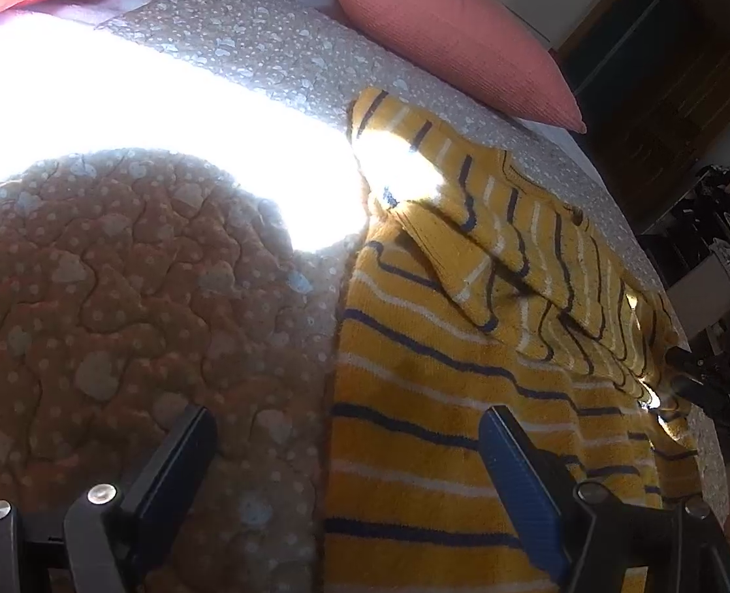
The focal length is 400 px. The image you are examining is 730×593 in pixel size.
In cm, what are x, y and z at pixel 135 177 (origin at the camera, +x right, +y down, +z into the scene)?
(-10.1, -5.3, 15.1)

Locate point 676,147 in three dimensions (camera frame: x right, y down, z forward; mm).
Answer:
(2163, -1023, 2007)

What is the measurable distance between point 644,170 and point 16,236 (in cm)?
314.3

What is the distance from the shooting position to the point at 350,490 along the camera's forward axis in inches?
4.57

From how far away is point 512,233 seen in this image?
0.228m

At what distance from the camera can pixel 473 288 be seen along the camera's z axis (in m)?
0.200

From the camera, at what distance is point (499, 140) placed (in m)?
0.438

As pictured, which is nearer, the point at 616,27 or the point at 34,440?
the point at 34,440

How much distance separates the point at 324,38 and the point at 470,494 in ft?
1.371

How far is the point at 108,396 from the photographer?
9.9 cm

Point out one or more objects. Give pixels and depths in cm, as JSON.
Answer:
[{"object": "quilted bedspread", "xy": [76, 321], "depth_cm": 10.5}]

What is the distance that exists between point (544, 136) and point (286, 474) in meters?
0.755

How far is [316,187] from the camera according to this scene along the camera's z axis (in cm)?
21.4

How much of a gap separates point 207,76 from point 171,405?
224 mm

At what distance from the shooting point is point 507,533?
0.435ft

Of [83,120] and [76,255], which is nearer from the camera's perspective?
[76,255]

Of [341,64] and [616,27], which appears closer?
[341,64]

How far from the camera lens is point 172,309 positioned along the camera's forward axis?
129 mm
